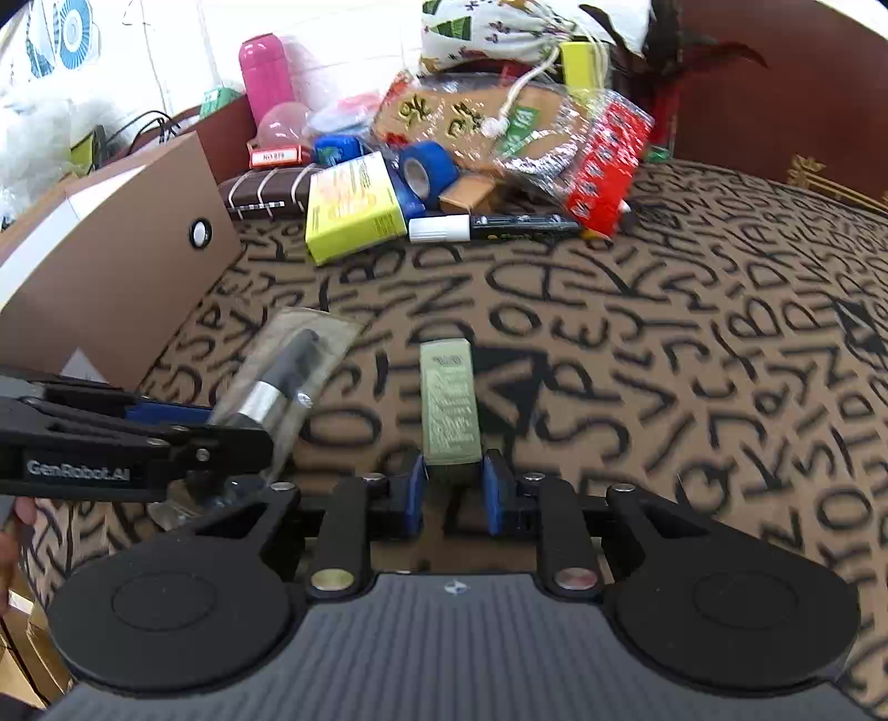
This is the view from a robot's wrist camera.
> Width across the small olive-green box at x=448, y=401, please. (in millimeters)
20 mm or so.
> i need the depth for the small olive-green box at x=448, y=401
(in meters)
It's 0.147 m away.
